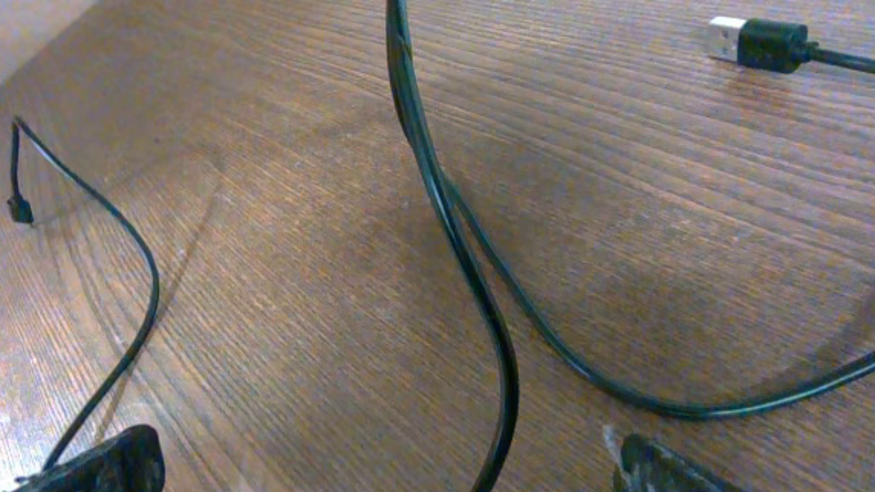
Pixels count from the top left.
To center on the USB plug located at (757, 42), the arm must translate right.
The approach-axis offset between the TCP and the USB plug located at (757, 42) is 0.106 meters.
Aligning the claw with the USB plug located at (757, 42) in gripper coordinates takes 0.118 meters to the right and 0.073 meters up.
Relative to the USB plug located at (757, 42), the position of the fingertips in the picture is lower.
